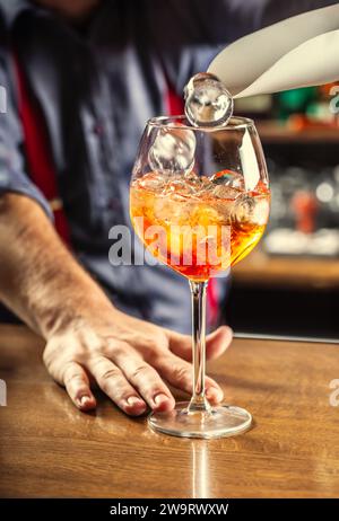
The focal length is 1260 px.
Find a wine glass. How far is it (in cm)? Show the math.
Pixel: (200, 233)
Edges: (198, 127), (200, 436)
Size in pixels = sqrt((200 - 198)^2 + (436 - 127)^2) = 309 px
True size: about 21.2 cm
Distance = focal length * true size / size in pixels = 1260 * 21.2 / 309 = 86.4 cm
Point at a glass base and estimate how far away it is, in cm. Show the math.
Pixel: (201, 422)
Edges: (148, 422), (251, 421)
Size in pixels = sqrt((251 - 148)^2 + (422 - 421)^2) = 103 px
True size: about 7.1 cm
Distance = focal length * true size / size in pixels = 1260 * 7.1 / 103 = 86.9 cm
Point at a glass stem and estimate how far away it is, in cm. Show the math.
Pixel: (199, 346)
Edges: (198, 282), (199, 411)
Size in pixels = sqrt((199 - 198)^2 + (411 - 282)^2) = 129 px
True size: about 9.1 cm
Distance = focal length * true size / size in pixels = 1260 * 9.1 / 129 = 88.9 cm
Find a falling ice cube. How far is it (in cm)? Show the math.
Pixel: (207, 100)
Edges: (197, 74), (217, 125)
Size in pixels = sqrt((217 - 197)^2 + (125 - 74)^2) = 55 px
True size: about 3.6 cm
Distance = focal length * true size / size in pixels = 1260 * 3.6 / 55 = 82.5 cm
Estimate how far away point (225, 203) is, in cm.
84.8
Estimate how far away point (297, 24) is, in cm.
91.0
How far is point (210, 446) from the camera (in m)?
0.834
